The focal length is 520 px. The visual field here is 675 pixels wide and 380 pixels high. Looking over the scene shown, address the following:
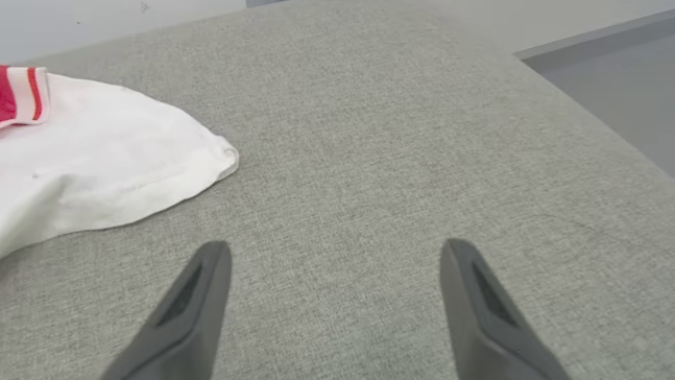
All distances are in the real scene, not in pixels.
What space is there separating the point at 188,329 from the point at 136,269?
129 mm

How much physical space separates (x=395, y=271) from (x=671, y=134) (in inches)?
30.11

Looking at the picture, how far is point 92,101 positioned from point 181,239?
93 mm

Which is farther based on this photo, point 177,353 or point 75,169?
point 75,169

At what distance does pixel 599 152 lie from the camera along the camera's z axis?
0.832 feet

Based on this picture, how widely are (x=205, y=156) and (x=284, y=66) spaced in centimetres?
10.2

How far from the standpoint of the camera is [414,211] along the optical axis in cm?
22.6

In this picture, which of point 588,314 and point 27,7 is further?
point 27,7

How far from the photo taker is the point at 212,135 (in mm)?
245

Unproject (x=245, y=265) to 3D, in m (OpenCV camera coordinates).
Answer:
(-0.036, 0.030, 0.203)

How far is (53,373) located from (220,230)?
78mm

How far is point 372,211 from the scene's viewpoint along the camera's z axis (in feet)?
0.739

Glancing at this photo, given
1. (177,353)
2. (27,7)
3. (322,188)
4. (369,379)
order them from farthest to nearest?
(27,7) → (322,188) → (369,379) → (177,353)

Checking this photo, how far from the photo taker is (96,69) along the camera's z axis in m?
0.318

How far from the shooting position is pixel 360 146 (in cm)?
25.6

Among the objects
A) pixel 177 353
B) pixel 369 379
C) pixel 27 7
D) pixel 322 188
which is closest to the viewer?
pixel 177 353

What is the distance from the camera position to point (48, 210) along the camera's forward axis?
0.209 m

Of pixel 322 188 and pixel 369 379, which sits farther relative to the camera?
pixel 322 188

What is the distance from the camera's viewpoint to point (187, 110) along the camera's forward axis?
27.8 cm

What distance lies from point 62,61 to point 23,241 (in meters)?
0.174

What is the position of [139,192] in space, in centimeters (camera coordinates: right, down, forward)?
(-8.6, 0.1, 22.0)

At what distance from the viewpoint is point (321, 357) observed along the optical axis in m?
0.178

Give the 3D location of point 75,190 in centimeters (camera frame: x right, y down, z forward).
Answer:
(-11.1, 0.0, 21.4)
